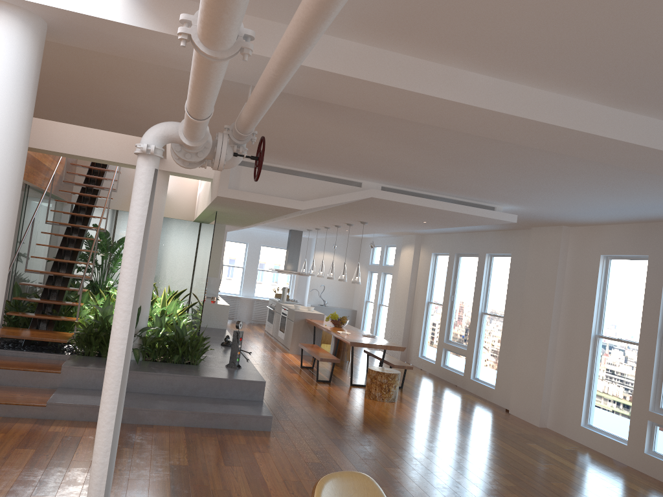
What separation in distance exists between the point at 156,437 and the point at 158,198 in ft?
9.16

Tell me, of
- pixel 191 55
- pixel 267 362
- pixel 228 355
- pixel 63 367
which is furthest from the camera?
pixel 267 362

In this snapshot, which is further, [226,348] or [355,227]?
[355,227]

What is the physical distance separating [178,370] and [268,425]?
1.26 m

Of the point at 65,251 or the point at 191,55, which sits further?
the point at 65,251

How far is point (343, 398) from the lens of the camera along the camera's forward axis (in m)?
7.72

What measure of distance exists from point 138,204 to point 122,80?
1.33 meters

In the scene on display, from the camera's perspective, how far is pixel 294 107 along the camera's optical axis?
12.4 feet

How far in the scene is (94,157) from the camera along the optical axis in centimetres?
644

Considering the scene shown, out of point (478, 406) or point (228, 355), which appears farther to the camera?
point (478, 406)

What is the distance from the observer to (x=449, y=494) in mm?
4696

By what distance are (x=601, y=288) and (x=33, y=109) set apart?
21.7 feet

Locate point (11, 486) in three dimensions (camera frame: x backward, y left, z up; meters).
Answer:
(-3.74, 2.08, -1.56)

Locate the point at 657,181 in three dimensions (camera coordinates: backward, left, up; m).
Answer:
(-4.46, -2.53, 0.52)

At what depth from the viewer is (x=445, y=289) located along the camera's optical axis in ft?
35.9

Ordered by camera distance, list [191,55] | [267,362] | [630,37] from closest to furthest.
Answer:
[630,37]
[191,55]
[267,362]

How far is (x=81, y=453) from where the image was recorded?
4.49m

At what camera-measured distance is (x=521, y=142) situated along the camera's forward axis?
3572 millimetres

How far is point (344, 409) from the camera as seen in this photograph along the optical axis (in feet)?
23.3

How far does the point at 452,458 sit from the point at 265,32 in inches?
180

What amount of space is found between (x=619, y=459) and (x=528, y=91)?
16.8 feet

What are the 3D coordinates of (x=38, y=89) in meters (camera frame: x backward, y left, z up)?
(-4.22, 2.15, 1.17)

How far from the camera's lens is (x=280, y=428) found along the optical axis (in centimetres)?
593
